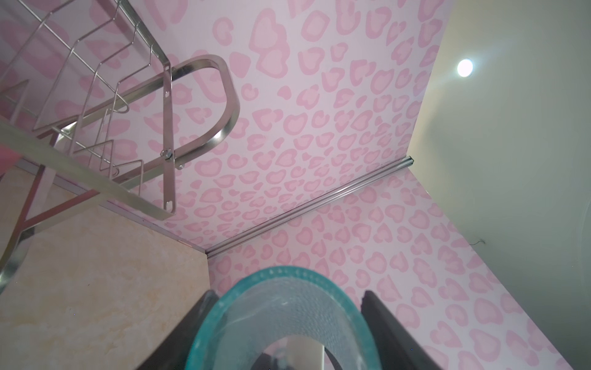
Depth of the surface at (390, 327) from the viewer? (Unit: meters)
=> It's 0.070 meters away.
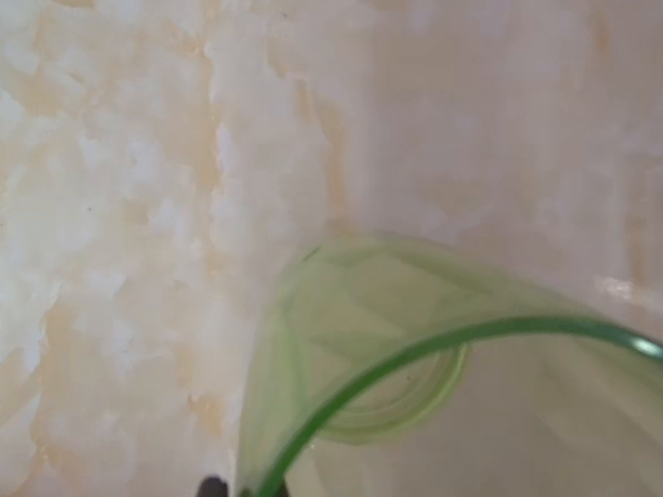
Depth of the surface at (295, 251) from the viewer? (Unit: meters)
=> It's 0.217 meters away.
